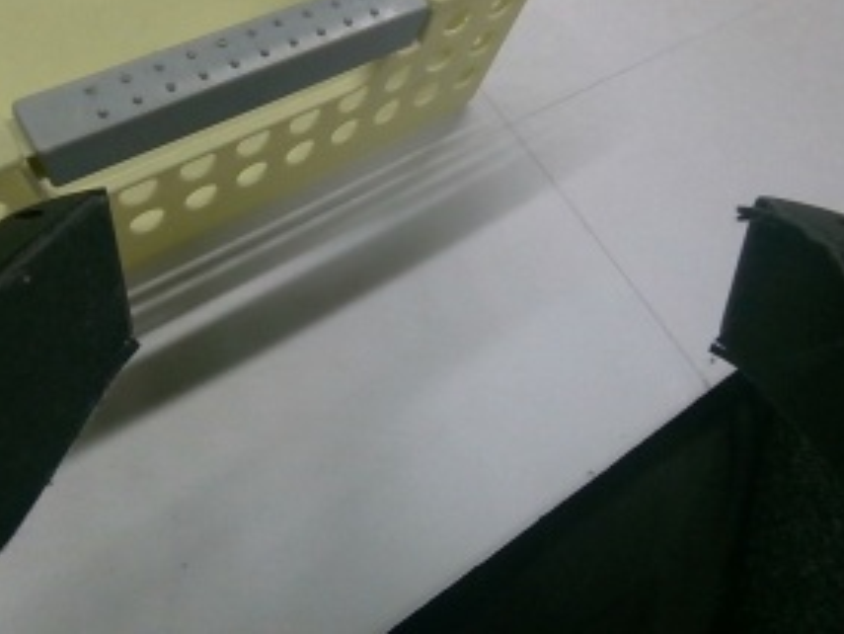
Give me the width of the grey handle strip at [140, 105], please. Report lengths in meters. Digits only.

0.013

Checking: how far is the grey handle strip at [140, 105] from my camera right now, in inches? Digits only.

4.1

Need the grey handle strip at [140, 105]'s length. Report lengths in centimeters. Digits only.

7.6

